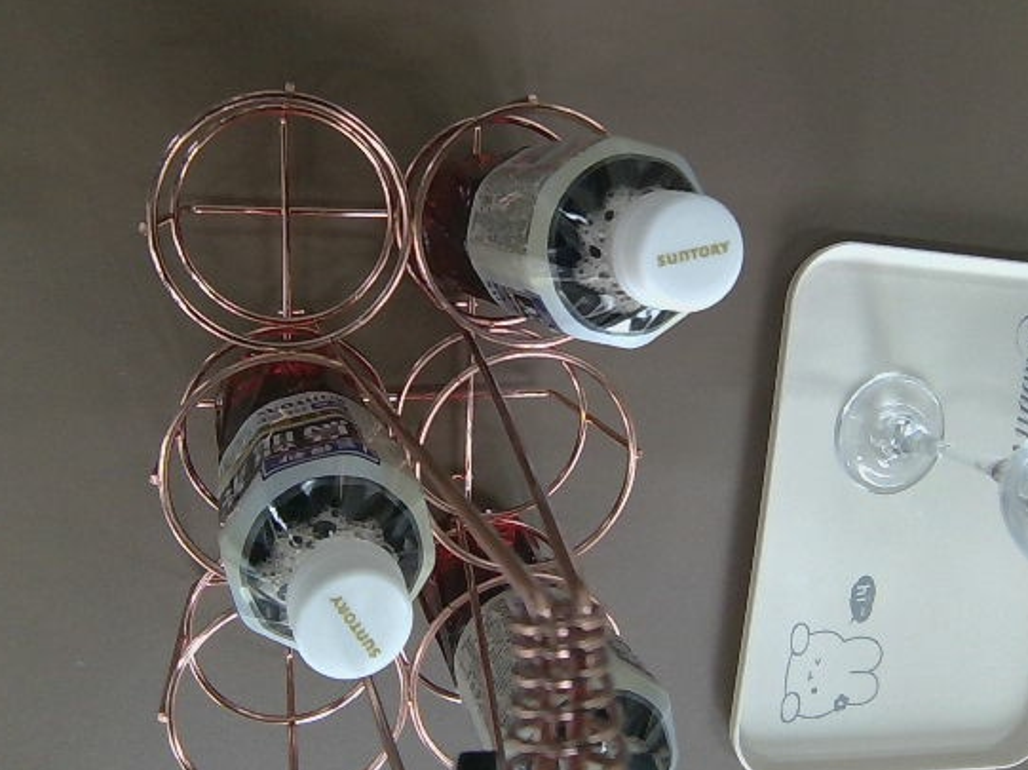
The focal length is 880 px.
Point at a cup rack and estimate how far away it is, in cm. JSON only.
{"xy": [563, 738], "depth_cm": 14.3}
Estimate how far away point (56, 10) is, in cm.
38.3
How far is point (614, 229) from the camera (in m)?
0.254
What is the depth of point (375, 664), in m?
0.226
